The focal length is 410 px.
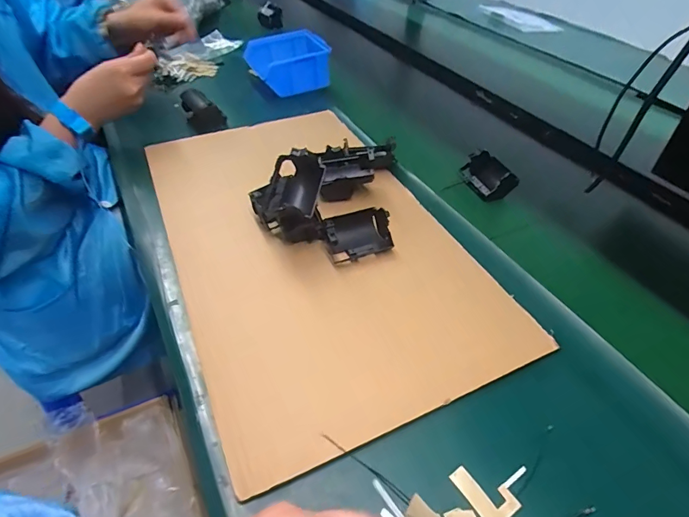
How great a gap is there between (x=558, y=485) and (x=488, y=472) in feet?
0.163

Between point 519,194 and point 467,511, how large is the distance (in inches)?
16.08

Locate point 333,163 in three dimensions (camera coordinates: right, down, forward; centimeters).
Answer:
(-1.5, -12.5, 53.4)

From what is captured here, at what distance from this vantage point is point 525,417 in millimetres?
335

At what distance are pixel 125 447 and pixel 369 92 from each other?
1361mm

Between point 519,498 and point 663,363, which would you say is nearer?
point 519,498

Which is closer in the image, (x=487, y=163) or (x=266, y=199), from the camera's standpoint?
(x=266, y=199)

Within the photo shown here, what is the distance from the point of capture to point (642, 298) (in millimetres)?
557

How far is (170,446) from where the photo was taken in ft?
2.667

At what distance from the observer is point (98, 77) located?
1.779 feet

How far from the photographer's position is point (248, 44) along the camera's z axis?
30.48 inches

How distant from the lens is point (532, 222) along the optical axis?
21.95 inches

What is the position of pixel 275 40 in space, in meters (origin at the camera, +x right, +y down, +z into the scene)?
(-0.131, -0.410, 0.769)

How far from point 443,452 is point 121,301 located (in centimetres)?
61.6

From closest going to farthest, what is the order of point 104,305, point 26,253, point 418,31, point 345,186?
point 345,186 → point 26,253 → point 104,305 → point 418,31

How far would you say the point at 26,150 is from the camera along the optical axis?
53.4 centimetres

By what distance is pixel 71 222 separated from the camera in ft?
2.088

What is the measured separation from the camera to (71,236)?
2.123ft

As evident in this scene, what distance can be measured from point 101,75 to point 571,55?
4.053ft

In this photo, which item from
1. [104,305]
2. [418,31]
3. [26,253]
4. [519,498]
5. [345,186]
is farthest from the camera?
[418,31]

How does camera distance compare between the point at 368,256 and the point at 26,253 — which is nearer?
the point at 368,256

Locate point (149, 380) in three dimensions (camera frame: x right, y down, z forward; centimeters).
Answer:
(-50.1, 31.2, 105.0)

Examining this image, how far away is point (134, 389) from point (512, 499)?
1008mm
